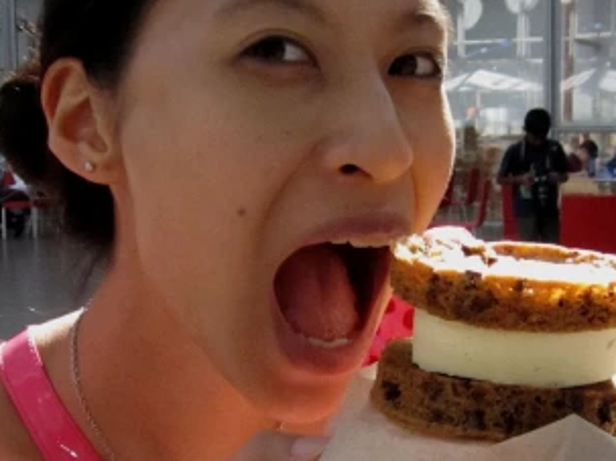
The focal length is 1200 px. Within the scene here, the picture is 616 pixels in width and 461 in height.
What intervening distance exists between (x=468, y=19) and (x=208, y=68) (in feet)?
49.5

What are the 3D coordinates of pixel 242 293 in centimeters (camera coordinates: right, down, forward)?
(-6, 6, 112)

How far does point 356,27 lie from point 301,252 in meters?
0.23

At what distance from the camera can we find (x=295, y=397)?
1.17 m

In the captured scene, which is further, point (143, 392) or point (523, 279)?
point (143, 392)

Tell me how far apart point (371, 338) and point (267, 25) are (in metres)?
0.34

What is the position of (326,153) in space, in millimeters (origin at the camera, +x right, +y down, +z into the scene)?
(17, -69, 1078)

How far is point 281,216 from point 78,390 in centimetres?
43

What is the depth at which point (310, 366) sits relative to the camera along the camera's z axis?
3.80 feet

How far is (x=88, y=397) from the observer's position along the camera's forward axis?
138 centimetres

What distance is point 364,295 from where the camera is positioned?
4.02ft

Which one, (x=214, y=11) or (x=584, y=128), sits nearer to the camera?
(x=214, y=11)

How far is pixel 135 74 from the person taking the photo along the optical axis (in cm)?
120

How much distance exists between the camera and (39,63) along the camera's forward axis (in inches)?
56.2

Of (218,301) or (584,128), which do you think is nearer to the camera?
(218,301)

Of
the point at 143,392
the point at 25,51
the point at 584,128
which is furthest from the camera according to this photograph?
the point at 584,128

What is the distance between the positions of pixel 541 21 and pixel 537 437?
48.5 ft

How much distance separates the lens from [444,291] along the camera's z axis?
1.11 metres

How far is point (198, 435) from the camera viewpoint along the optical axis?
4.50ft

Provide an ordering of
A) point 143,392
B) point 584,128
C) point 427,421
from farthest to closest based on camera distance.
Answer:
point 584,128, point 143,392, point 427,421

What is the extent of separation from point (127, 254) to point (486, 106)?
48.3 feet

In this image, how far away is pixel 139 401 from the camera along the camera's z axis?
4.47 ft

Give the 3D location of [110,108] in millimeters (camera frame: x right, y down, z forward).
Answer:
(-200, -124, 1246)
